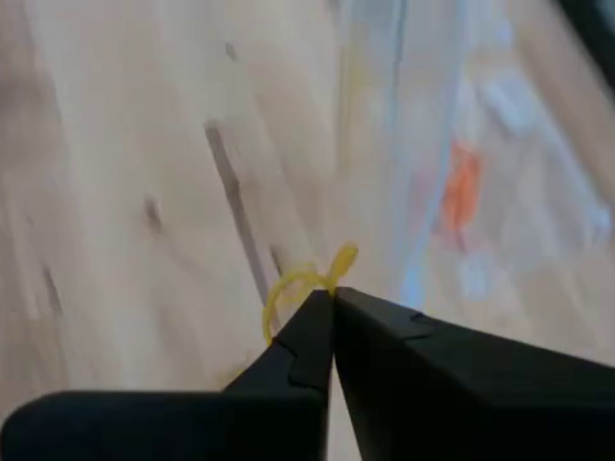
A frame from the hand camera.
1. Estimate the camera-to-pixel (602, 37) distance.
Approx. 384 mm
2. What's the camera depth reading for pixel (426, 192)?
Approx. 312 mm
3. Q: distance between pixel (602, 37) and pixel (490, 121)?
Approx. 151 mm
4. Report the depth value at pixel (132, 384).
Approx. 234 mm
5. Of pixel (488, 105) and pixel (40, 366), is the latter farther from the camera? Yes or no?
No
